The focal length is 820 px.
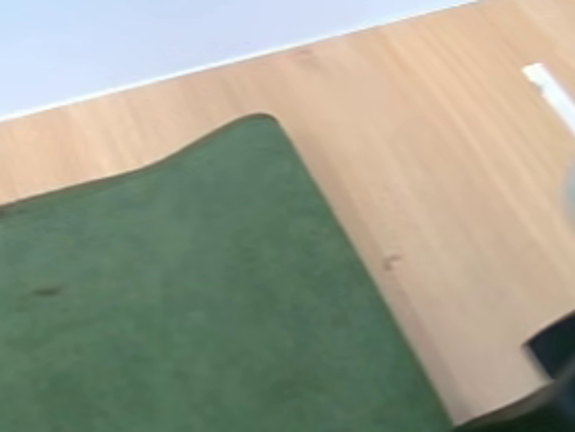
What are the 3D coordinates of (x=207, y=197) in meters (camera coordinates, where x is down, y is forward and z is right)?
(-0.009, 0.386, -0.038)

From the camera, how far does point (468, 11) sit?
49.2 cm

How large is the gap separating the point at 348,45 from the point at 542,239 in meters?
0.15

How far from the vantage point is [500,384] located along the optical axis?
35.0cm

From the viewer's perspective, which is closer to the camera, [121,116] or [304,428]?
[304,428]

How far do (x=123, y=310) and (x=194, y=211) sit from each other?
0.198ft

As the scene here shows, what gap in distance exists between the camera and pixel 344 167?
0.42 m

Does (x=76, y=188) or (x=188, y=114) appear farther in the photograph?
(x=188, y=114)

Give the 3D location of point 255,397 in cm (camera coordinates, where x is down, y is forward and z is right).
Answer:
(7.4, 33.1, -1.3)

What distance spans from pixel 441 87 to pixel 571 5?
105mm

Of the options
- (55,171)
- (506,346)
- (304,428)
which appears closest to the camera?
(304,428)

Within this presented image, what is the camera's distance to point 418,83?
45.5 cm

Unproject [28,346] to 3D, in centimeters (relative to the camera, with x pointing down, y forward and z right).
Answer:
(5.6, 33.7, -11.1)

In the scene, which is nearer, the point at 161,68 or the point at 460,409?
the point at 460,409

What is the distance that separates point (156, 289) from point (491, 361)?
0.478 ft

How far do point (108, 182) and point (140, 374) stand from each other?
0.343ft

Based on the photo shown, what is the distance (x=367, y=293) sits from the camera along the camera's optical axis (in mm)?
356

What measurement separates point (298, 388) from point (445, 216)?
119 millimetres

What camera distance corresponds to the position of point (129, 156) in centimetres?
41.1

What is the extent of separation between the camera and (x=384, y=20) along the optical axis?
0.48 metres

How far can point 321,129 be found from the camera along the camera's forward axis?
43.0 cm

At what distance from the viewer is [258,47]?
460 mm

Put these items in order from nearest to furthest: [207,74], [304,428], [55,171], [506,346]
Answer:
[304,428] < [506,346] < [55,171] < [207,74]
